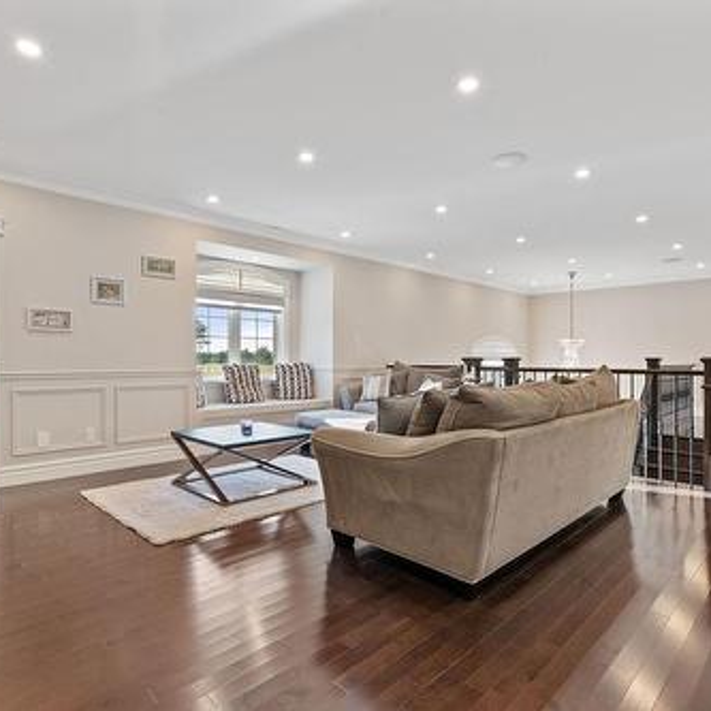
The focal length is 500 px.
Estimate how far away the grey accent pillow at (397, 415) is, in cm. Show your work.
Edges: (377, 403), (417, 403)
True span ≈ 22.5 cm
Span in pixels = 417 - 377 = 40 px
Distance = focal length * true span / span in pixels = 500 * 22.5 / 40 = 281.2 cm
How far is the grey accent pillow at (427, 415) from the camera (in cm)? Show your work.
Edges: (436, 389), (418, 436)
True span ≈ 26.5 cm
Span in pixels = sqrt((436 - 418)^2 + (436 - 389)^2) = 50 px
Distance = focal length * true span / span in pixels = 500 * 26.5 / 50 = 265.0 cm
